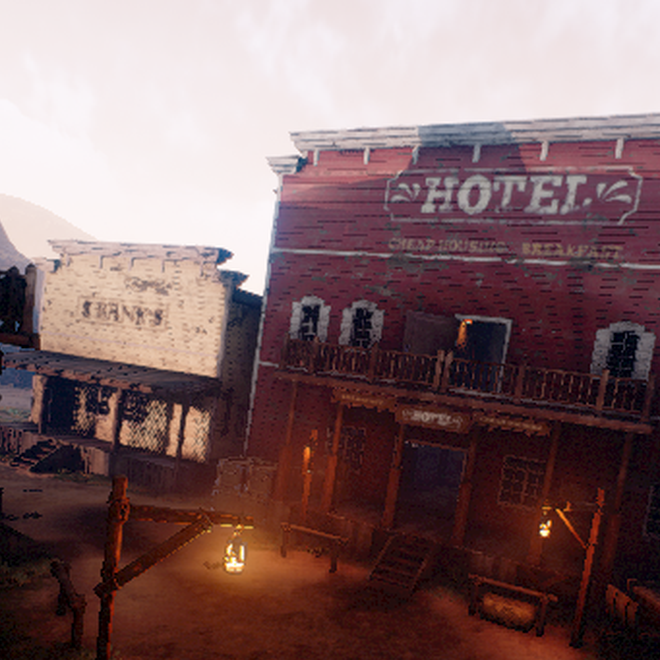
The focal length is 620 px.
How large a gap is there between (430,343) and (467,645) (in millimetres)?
9529

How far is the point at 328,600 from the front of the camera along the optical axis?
1281 centimetres

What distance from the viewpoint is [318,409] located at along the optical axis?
69.3 ft

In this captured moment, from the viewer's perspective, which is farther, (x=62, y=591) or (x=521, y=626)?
(x=521, y=626)

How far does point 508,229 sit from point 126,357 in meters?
15.5

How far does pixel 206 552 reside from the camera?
15191 millimetres

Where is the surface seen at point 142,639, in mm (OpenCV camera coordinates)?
(-3194, 5265, 9889)

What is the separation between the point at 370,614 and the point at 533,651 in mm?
3380

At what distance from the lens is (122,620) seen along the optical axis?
10.6 metres

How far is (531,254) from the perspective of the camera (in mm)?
18502

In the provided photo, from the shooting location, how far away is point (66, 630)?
32.7 feet

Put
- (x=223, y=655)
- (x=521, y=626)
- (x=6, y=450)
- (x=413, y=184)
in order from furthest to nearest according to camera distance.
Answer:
(x=6, y=450)
(x=413, y=184)
(x=521, y=626)
(x=223, y=655)

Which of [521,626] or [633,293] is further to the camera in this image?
[633,293]

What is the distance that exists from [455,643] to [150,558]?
7.36 m

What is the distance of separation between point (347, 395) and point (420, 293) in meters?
4.74

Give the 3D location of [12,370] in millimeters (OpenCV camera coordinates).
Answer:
(-26674, 3804, 53354)

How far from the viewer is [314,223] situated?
22.2m

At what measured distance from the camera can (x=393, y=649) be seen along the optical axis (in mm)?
10726

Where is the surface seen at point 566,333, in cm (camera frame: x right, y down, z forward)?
(675, 20, 1767)

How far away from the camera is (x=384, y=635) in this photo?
37.1 ft

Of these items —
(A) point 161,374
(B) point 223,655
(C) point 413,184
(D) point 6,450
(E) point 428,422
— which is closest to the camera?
(B) point 223,655

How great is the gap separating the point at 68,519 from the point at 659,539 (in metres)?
16.0

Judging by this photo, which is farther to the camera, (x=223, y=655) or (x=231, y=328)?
(x=231, y=328)
